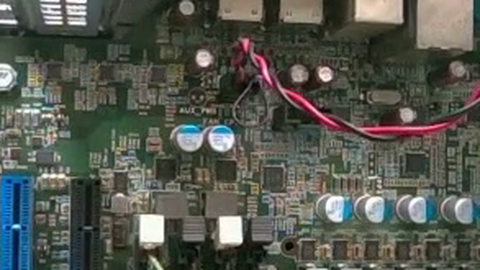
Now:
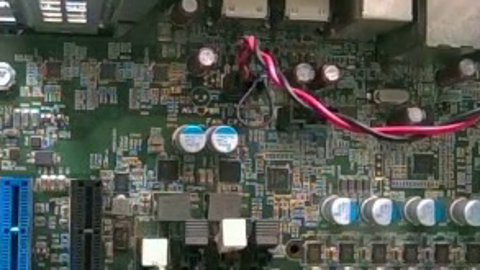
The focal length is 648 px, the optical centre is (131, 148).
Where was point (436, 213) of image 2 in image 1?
[427, 211]
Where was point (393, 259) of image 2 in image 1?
[386, 256]
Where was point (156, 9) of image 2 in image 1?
[154, 11]
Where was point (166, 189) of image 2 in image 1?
[164, 187]
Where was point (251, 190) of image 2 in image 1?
[247, 189]
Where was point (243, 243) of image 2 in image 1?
[239, 240]
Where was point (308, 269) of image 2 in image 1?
[303, 265]
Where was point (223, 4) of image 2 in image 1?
[219, 7]
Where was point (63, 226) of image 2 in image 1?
[63, 224]
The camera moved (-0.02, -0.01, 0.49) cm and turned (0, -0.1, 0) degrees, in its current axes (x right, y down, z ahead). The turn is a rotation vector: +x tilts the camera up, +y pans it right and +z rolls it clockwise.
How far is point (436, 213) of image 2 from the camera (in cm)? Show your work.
Same point in image 1: (427, 211)
Lens distortion: small
With the camera's turn undone = (427, 211) rotated by (0, 0.1, 0) degrees = (428, 211)
Shift in x = 428 - 436 = -8 px, too small to triangulate
Depth: about 19.2 cm
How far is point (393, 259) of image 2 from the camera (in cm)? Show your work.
Same point in image 1: (386, 256)
Lens distortion: small
With the camera's turn undone = (386, 256) rotated by (0, 0.1, 0) degrees = (387, 256)
Shift in x = 387 - 393 = -6 px, too small to triangulate
Depth: about 19.6 cm
